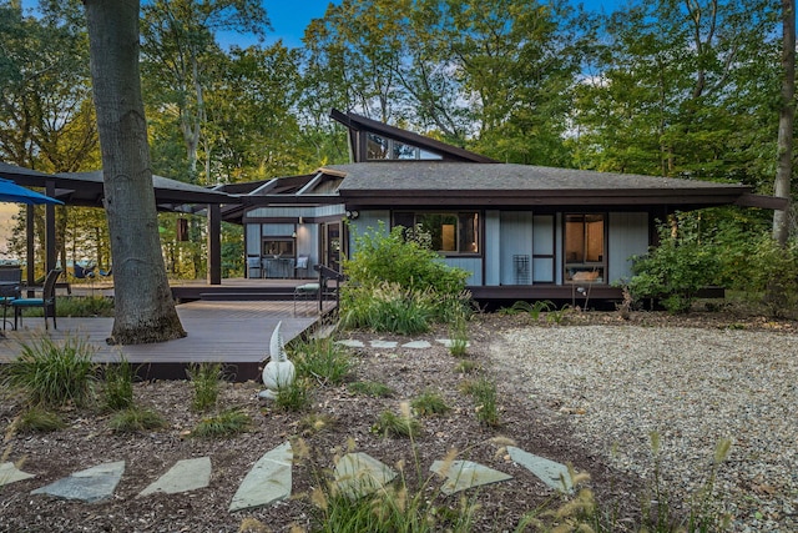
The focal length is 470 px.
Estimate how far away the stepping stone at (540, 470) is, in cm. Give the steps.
Endpoints: (510, 458), (572, 481)
Actual span ≈ 40.2 cm
Span in the image = √((572 - 510)² + (481 - 458)²) = 66 px
Distance from the camera = focal length · actual span / span in the image = 470 · 40.2 / 66 = 286.3 cm
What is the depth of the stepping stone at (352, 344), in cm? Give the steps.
Endpoints: (337, 343), (364, 343)
Actual span ≈ 35.4 cm
Span in the image = 364 - 337 = 27 px
Distance from the camera = focal length · actual span / span in the image = 470 · 35.4 / 27 = 616.2 cm
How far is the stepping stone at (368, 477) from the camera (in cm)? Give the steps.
Endpoints: (333, 474), (396, 474)
Actual span ≈ 30.5 cm
Span in the image = 396 - 333 = 63 px
Distance from the camera = focal length · actual span / span in the image = 470 · 30.5 / 63 = 227.5 cm
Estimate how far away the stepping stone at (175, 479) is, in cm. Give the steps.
Endpoints: (139, 493), (209, 481)
Actual span ≈ 38.7 cm
Span in the image = √((209 - 139)² + (493 - 481)²) = 71 px
Distance from the camera = focal length · actual span / span in the image = 470 · 38.7 / 71 = 256.2 cm
